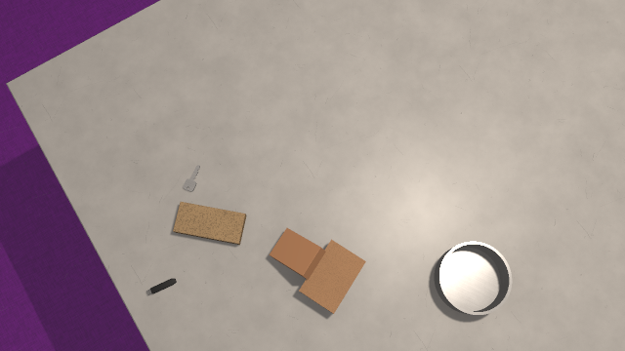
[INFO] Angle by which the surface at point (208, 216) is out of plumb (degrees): 90
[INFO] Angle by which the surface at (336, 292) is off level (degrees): 0
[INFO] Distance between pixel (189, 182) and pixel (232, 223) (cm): 10.3
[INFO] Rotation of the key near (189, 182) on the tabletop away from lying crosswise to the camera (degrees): 68
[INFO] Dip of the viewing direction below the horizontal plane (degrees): 76
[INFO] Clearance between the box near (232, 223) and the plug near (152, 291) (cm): 7.0
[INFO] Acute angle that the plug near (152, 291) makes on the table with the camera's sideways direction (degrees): 25
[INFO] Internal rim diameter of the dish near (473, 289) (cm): 10.1
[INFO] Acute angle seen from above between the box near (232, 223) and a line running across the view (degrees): 11
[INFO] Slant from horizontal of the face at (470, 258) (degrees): 0
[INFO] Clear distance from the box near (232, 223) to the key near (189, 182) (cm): 2.1
